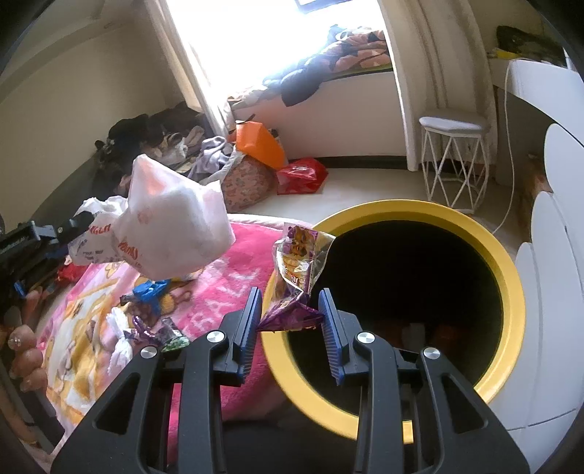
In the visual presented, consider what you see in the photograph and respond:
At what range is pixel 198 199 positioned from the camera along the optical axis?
97 mm

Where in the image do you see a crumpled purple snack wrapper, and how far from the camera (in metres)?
(296, 270), 0.121 metres

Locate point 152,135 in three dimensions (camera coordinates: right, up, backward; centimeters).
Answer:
(-106.4, 80.3, -134.9)

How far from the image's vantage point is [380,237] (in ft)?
0.916

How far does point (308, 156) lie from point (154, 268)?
1.665m

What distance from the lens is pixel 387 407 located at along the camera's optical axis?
4.5 centimetres

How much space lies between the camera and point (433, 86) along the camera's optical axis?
28.96 inches

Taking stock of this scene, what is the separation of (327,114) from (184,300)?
139.7cm

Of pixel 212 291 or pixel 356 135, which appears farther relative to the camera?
pixel 356 135

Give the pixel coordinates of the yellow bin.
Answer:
(504,270)

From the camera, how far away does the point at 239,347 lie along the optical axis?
0.076m

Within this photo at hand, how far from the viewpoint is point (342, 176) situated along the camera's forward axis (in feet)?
4.821

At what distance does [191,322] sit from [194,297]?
1.75 inches

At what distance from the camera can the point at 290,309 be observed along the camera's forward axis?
0.106m

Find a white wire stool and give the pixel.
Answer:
[453, 153]

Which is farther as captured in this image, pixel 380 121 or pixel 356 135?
pixel 356 135

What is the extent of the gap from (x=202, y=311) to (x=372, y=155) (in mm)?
1421

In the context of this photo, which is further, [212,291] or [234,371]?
[212,291]

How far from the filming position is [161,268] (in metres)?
0.104

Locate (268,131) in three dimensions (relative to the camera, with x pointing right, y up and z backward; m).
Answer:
(-0.157, 0.777, -1.466)
